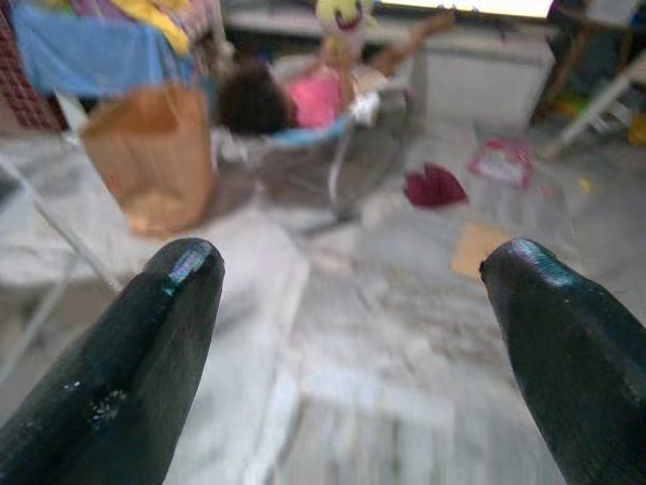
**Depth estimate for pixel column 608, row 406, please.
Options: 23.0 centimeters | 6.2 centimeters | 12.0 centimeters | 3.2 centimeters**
6.2 centimeters

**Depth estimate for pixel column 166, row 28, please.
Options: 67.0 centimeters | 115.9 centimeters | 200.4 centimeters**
115.9 centimeters

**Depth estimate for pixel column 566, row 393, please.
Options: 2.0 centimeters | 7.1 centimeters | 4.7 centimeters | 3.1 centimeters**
7.1 centimeters

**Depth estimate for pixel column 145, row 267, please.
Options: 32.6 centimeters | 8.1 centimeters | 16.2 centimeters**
8.1 centimeters

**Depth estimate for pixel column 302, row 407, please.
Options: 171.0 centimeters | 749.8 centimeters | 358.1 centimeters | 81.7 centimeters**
81.7 centimeters

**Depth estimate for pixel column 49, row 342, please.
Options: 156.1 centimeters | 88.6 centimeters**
88.6 centimeters

